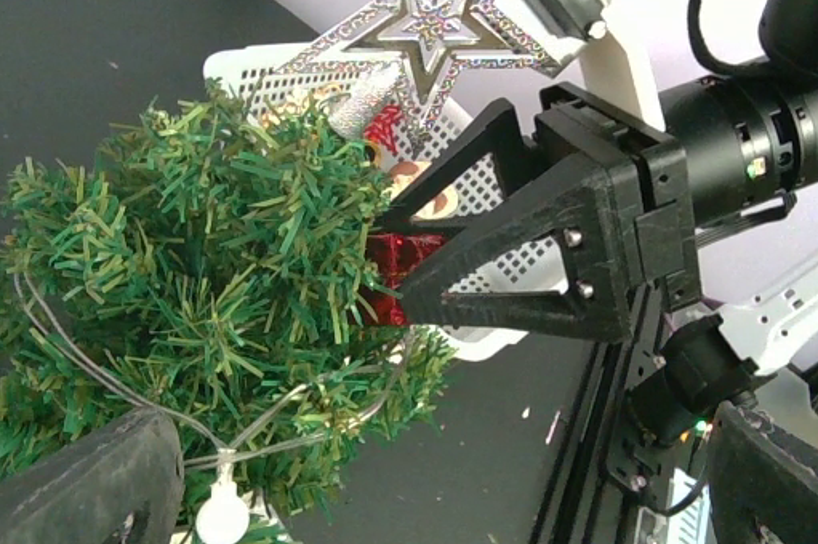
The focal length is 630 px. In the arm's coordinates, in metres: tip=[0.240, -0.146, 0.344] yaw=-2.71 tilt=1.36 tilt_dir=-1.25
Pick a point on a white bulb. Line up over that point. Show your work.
White bulb: at (223, 519)
Spot straight below the gripper: below the picture
Offset right in the picture ~ -0.015 m
Offset up in the picture ~ 0.036 m
Picture right, in the arm's axes = (cos(yaw), sin(yaw)) = (cos(-2.71), sin(-2.71)) = (-0.908, -0.418)
Picture up, in the arm's axes = (-sin(yaw), cos(yaw)) = (0.418, -0.908)
Move = offset right * picture right + offset up * picture up = -0.015 * (-0.908, -0.418) + 0.036 * (0.418, -0.908) = (0.029, -0.026) m
Goal = tip + move = (0.240, -0.146) + (0.029, -0.026) = (0.269, -0.172) m
Distance to move = sqrt(0.029**2 + (-0.026)**2) = 0.039 m
Lined up to begin with (within 0.02 m)? 0.039 >= 0.02, so no
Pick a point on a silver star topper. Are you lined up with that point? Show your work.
Silver star topper: at (433, 13)
Spot straight below the gripper: below the picture
Offset right in the picture ~ -0.015 m
Offset up in the picture ~ 0.126 m
Picture right, in the arm's axes = (cos(yaw), sin(yaw)) = (cos(-2.71), sin(-2.71)) = (-0.908, -0.418)
Picture up, in the arm's axes = (-sin(yaw), cos(yaw)) = (0.418, -0.908)
Move = offset right * picture right + offset up * picture up = -0.015 * (-0.908, -0.418) + 0.126 * (0.418, -0.908) = (0.066, -0.108) m
Goal = tip + move = (0.240, -0.146) + (0.066, -0.108) = (0.306, -0.254) m
Distance to move = sqrt(0.066**2 + (-0.108)**2) = 0.127 m
Lined up (within 0.02 m)? 0.127 >= 0.02, so no
